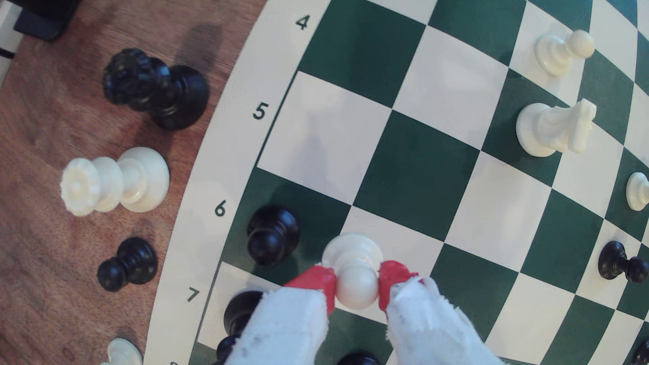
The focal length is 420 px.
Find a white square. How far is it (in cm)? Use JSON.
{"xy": [330, 123], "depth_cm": 14.6}
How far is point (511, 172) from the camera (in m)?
0.150
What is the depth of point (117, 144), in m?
0.143
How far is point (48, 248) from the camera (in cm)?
14.4
